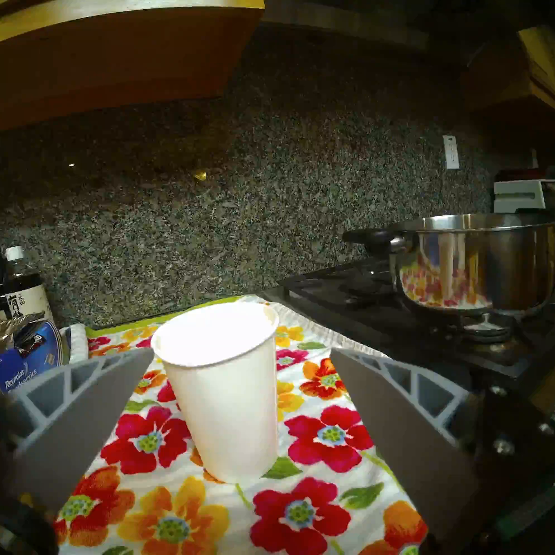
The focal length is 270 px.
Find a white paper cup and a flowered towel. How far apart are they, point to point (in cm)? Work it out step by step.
White paper cup: at (202, 374), depth ≈ 14.0 cm
Flowered towel: at (145, 498), depth ≈ 16.6 cm
Difference across the image ≈ 11.2 cm
Depth difference = 16.6 − 14.0 = 2.6 cm
Total distance = √(difference across the image² + depth difference²) = √(11.2² + 2.6²) = 11.5 cm
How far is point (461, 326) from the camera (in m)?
0.25
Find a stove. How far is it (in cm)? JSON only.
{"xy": [351, 299], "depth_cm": 43.2}
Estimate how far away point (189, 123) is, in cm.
56.0
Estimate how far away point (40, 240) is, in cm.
51.5
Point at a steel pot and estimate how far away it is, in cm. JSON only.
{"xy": [466, 265], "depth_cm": 22.7}
